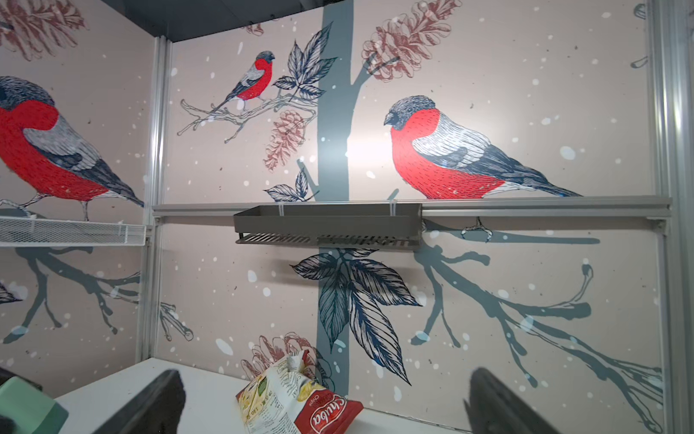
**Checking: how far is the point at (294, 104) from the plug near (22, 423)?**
75.5 cm

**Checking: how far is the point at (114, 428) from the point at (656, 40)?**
85.7 cm

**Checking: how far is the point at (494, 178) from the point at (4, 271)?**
105.6 cm

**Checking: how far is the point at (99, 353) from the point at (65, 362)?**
7.8 cm

